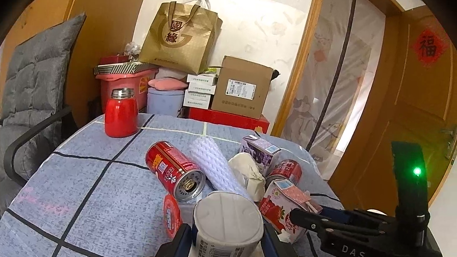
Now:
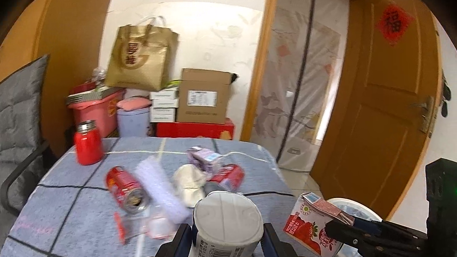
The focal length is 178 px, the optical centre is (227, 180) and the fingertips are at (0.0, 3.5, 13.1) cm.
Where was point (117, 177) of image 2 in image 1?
[166, 153]
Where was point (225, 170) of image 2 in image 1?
[288, 165]
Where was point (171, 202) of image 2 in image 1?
[239, 192]
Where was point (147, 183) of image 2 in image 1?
[209, 166]
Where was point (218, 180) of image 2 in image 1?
[286, 174]
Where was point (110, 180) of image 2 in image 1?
[156, 157]
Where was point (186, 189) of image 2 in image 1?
[250, 179]
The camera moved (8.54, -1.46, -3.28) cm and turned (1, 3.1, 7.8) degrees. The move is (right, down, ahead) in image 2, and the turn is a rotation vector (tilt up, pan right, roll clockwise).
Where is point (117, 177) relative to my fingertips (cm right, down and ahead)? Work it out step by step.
In image 1: (166, 153)
Lens distortion: too large to triangulate
Depth by eye ≈ 25.3 cm
Right of the camera ≈ -18.1 cm
Down from the camera ≈ -0.6 cm
From the fingertips = (right, down, depth) - fingertips = (-18.1, -0.6, 25.3) - (0.0, 3.5, 13.1) = (-18.1, -4.1, 12.2) cm
Would the fingertips close on that exact spot? no
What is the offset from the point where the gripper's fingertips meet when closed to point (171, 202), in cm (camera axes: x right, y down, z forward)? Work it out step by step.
In image 1: (239, 192)
Lens distortion: small
With the camera's turn undone = (239, 192) rotated by (-1, -3.1, -7.8) degrees = (231, 194)
Parallax in x = 231 - 171 = 60 px
Pixels from centre = 231 - 227 = 4 px
Depth = (focal length * move right - pixels from centre * move ahead) / parallax = (178 * 8.54 - 4 * (-3.28)) / 60 = (1520.12 - (-13.12)) / 60 = 1533.24 / 60 = 25.6 cm
Right of the camera ≈ -8.2 cm
Down from the camera ≈ 3.2 cm
From the fingertips = (right, down, depth) - fingertips = (-8.2, 3.2, 25.6) - (0.0, 3.5, 13.1) = (-8.2, -0.3, 12.5) cm
Would the fingertips close on that exact spot? no
